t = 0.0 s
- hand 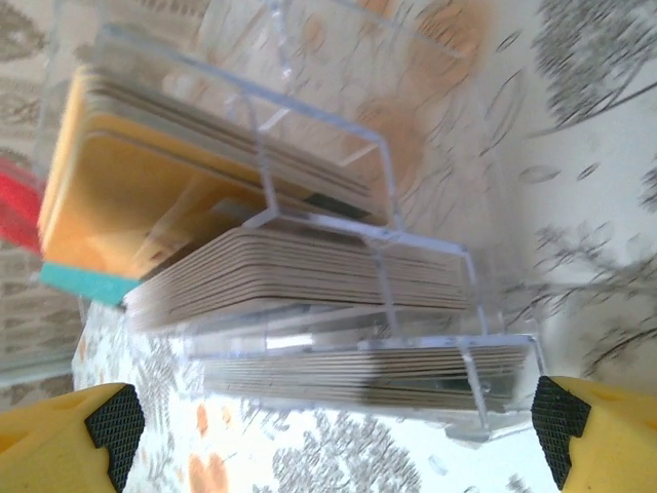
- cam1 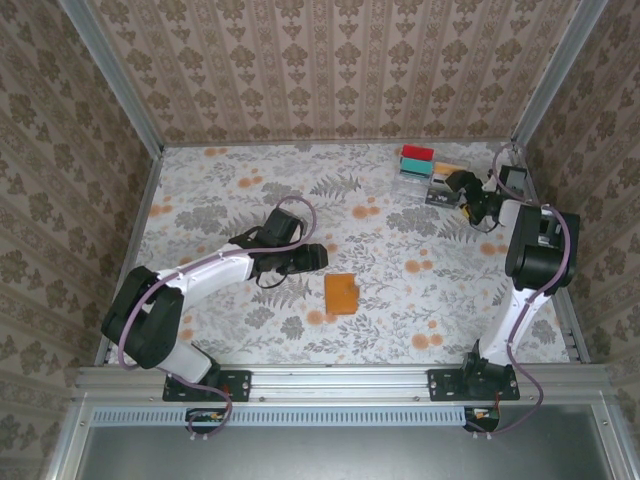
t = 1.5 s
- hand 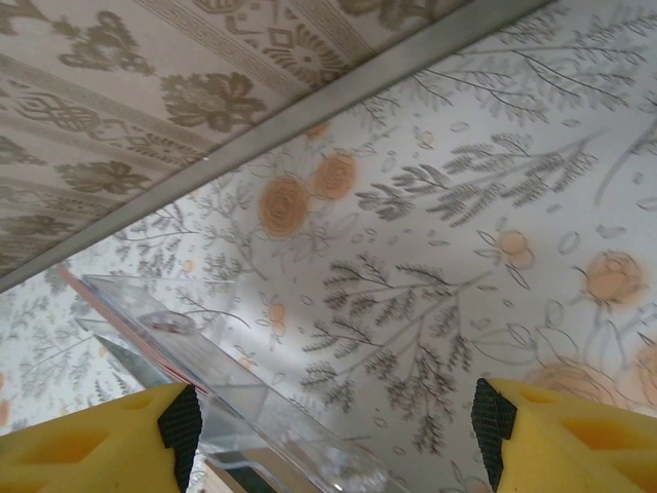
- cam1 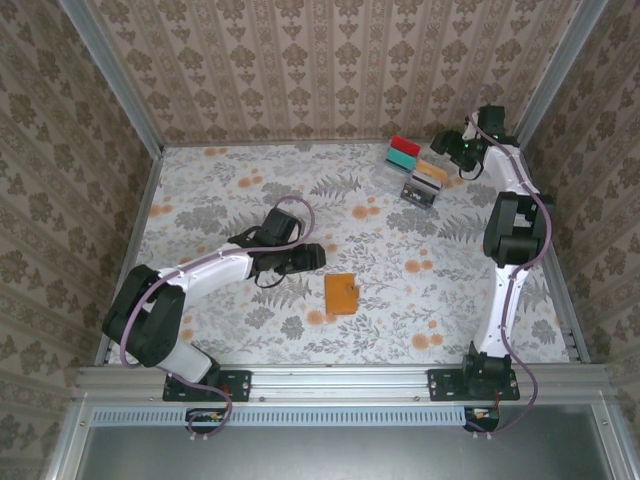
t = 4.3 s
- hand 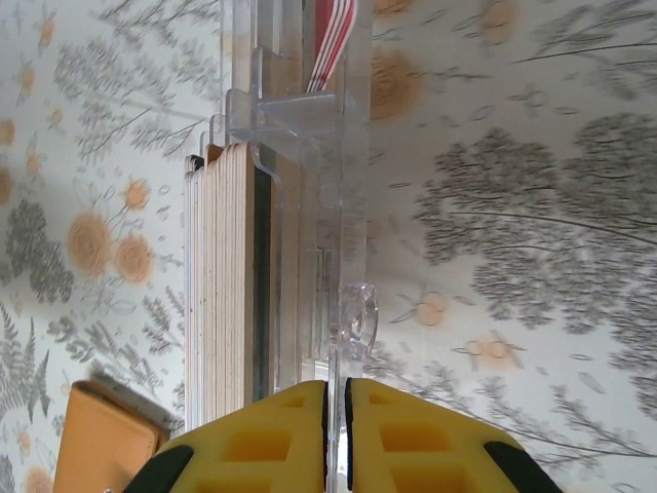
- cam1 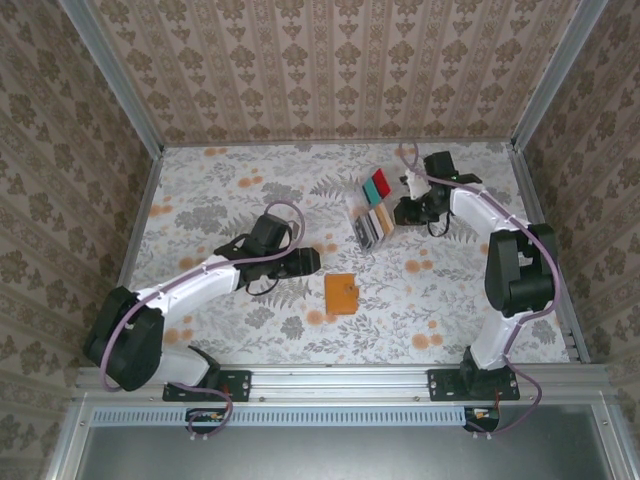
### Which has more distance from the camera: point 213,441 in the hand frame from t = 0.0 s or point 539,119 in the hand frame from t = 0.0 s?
Point 213,441 in the hand frame from t = 0.0 s

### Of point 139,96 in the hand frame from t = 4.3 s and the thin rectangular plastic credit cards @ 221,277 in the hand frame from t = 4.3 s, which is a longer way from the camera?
Point 139,96 in the hand frame from t = 4.3 s

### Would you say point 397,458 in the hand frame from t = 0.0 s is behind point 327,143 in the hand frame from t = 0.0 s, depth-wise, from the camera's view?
No

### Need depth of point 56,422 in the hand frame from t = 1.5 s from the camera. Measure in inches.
About 3in

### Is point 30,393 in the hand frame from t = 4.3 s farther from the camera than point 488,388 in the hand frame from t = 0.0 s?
Yes

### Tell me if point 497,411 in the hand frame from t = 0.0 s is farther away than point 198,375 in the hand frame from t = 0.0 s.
No

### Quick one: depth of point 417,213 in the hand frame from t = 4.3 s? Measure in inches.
About 7in

